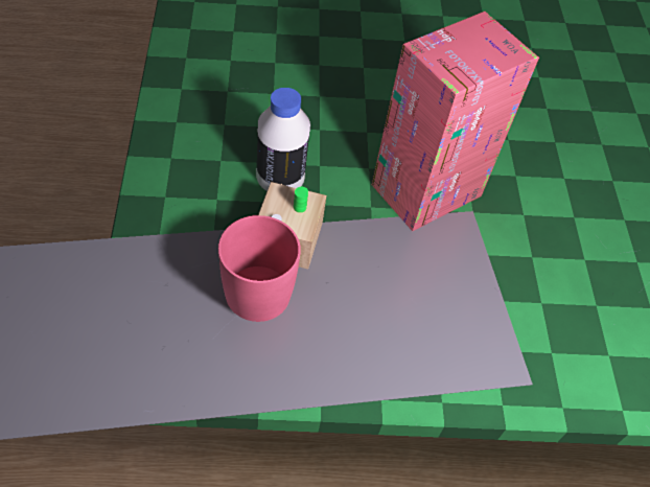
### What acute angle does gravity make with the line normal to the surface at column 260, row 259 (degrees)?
84

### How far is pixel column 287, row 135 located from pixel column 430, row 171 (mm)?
146

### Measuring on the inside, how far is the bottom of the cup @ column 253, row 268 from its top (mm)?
77

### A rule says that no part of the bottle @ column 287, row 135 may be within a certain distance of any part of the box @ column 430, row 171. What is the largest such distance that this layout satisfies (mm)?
75

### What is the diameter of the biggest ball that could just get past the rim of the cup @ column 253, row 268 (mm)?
71

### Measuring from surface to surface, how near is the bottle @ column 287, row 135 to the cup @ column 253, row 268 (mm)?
92

